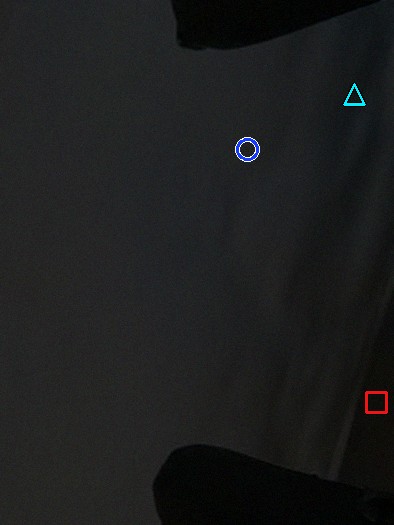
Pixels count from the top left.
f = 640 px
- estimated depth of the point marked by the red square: 414 mm
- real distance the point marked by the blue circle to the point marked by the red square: 183 mm
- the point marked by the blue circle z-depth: 356 mm
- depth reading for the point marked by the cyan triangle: 350 mm
